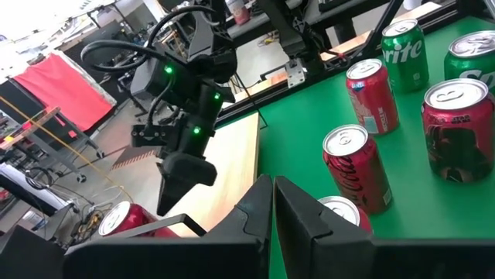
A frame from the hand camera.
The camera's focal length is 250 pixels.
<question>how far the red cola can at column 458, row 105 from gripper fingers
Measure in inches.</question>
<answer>Roughly 10.4 inches</answer>
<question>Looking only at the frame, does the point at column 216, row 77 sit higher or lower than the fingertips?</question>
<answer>Higher</answer>
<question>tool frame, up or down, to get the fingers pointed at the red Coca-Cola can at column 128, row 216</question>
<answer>Down</answer>
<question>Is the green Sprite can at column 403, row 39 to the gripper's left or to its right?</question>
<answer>Right</answer>
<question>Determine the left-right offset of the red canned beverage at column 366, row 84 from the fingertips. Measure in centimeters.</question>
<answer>17.0 centimeters to the right</answer>
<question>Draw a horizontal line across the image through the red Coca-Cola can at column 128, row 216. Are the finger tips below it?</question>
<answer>No</answer>
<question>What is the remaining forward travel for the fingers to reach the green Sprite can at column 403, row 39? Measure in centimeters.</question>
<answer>Roughly 36.4 centimeters</answer>
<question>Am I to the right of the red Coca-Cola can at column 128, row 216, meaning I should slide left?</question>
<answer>Yes</answer>
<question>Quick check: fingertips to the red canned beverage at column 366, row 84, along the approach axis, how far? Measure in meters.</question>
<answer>Roughly 0.297 meters</answer>
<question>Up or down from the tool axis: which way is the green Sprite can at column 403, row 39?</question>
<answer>Up</answer>
